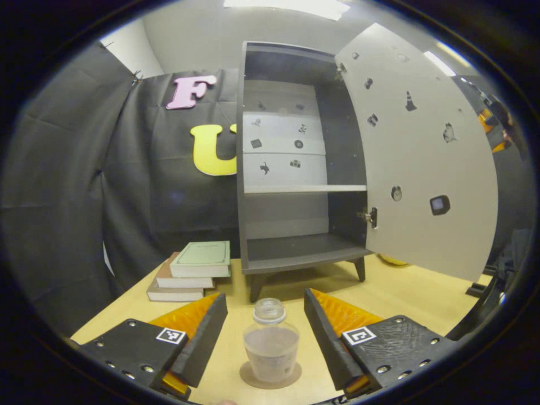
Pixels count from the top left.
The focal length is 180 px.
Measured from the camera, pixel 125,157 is 707 mm away.
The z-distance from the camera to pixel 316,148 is 748 mm.
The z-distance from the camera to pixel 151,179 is 758 mm.
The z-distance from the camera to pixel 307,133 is 743 mm.
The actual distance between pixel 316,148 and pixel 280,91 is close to 378 mm.
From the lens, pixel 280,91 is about 725 mm away.
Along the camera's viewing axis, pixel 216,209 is 830 mm out.
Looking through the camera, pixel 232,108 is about 887 mm away.
